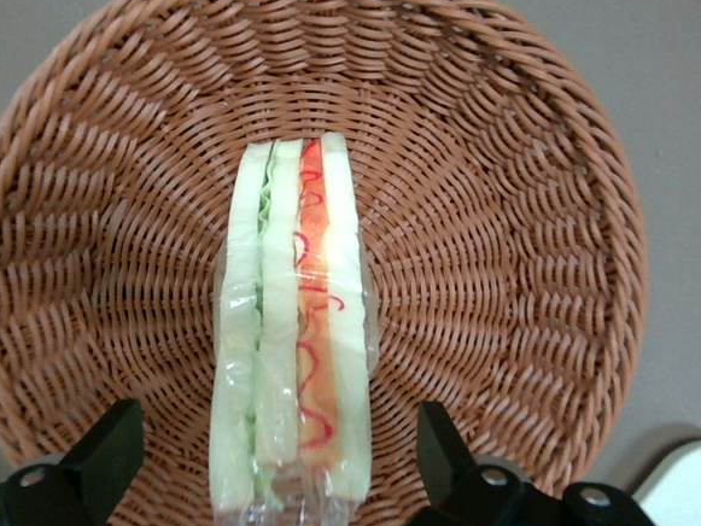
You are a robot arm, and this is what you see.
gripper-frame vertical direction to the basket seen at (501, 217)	up
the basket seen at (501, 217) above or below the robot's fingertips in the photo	above
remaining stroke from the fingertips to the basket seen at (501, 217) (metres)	0.089
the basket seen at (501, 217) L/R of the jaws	right
